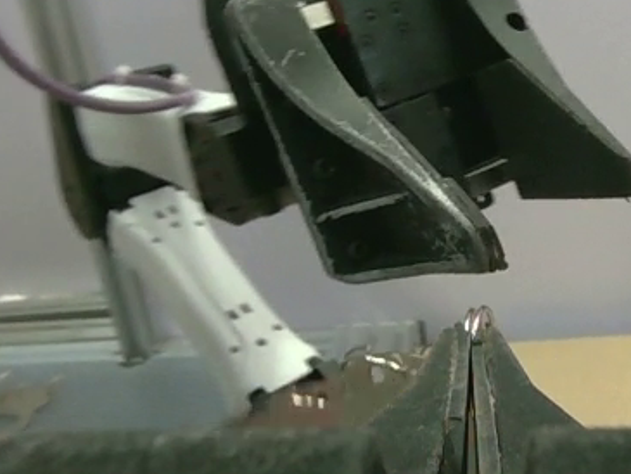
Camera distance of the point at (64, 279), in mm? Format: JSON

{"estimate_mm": 1015}

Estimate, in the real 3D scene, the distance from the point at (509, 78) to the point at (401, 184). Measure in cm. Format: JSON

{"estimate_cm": 6.2}

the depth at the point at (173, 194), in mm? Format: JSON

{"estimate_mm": 607}

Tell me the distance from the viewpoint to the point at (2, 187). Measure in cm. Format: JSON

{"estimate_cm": 97.2}

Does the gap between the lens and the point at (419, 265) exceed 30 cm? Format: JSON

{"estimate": false}

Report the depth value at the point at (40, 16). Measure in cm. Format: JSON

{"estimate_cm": 75.3}

